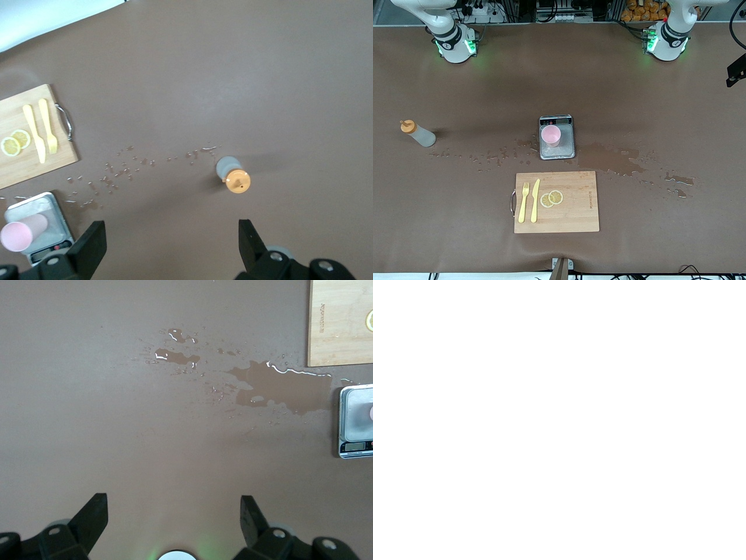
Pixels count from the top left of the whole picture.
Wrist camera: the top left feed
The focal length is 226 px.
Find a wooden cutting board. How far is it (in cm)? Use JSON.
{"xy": [23, 161], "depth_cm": 65.5}
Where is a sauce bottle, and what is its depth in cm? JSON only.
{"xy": [233, 176], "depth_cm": 49.3}
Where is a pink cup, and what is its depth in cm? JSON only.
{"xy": [19, 234], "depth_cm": 55.7}
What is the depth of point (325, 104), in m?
0.632
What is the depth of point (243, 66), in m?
0.633
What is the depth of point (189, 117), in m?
0.649
